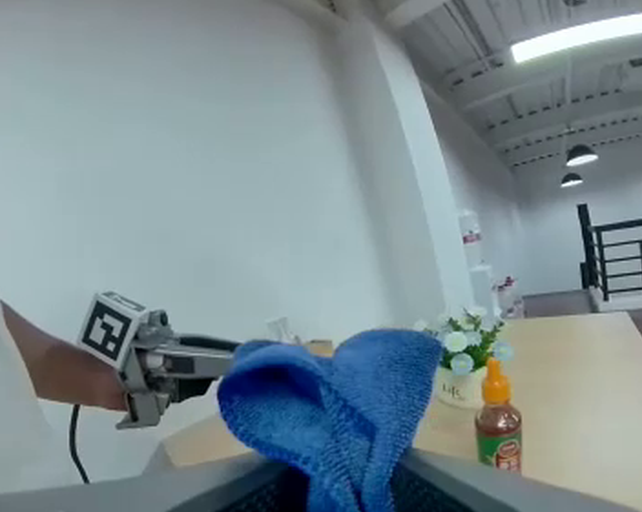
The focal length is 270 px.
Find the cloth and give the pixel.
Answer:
(343, 471)

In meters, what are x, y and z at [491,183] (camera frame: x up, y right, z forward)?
(1.235, 2.613, 3.874)

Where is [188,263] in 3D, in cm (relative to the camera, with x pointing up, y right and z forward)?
(-1.2, -38.7, 78.4)

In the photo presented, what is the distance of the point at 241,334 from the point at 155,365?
58.0cm

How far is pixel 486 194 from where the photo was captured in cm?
348.0

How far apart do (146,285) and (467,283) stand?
1666 mm

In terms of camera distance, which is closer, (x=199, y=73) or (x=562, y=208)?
(x=199, y=73)

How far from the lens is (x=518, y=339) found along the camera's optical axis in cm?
64.7

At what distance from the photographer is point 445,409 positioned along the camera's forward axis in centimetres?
43.0

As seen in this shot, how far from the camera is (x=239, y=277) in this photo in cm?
88.2

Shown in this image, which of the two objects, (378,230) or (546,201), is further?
(546,201)

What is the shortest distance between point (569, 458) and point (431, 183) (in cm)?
145.1

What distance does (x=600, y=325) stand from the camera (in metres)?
0.539

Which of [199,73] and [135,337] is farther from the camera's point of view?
[199,73]

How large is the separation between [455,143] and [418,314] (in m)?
2.509

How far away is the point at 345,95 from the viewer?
1538 millimetres

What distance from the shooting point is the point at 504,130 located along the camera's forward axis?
4.093m

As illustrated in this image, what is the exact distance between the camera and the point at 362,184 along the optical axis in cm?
144.2
